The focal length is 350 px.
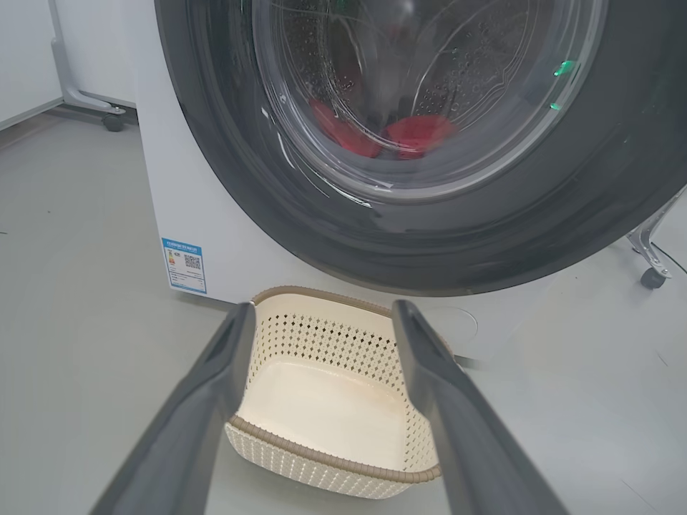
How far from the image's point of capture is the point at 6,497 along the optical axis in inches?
13.19

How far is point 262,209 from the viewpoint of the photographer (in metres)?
0.372

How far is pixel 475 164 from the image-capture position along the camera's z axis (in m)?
0.353

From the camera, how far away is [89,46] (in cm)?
78.1

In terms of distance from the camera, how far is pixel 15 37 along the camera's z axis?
67.6 cm

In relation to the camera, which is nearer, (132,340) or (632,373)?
(132,340)

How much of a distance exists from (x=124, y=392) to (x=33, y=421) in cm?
10.7

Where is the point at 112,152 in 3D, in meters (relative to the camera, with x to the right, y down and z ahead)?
(-0.595, -0.271, 0.847)

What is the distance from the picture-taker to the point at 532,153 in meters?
0.321

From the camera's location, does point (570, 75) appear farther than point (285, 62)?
No

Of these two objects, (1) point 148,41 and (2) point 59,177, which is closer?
(1) point 148,41

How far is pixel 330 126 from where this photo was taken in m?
0.383

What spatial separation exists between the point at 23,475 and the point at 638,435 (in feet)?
2.646

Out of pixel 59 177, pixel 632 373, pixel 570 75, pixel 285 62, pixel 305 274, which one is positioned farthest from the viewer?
pixel 59 177

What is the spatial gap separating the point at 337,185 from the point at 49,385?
0.458m

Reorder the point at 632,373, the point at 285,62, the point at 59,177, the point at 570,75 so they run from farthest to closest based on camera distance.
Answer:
the point at 59,177
the point at 632,373
the point at 285,62
the point at 570,75

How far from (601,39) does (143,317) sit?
0.629 meters

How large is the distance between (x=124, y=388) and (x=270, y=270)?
250 millimetres

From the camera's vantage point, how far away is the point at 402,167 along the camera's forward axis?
37.7cm

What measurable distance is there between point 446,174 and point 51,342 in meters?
0.579

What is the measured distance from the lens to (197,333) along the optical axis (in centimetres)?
52.3

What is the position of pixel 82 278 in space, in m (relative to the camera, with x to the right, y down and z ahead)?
(-0.444, 0.037, 0.559)

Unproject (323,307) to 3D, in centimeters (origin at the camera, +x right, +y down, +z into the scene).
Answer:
(-2.6, 6.4, 45.5)
